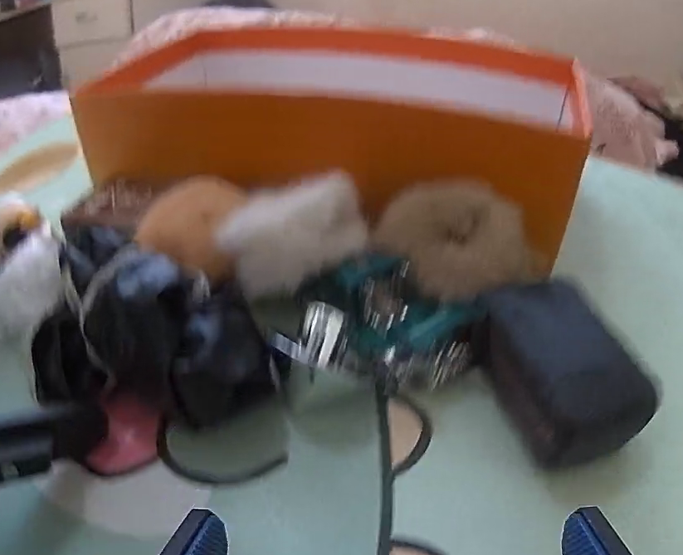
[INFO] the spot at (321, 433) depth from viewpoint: 148 mm
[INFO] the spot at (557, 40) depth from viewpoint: 1209 mm
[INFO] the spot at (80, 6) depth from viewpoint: 1272 mm
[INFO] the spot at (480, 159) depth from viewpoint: 178 mm
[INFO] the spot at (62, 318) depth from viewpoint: 143 mm
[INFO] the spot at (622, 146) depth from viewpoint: 550 mm
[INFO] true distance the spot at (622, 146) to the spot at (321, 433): 573 mm
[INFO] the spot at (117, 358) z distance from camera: 136 mm
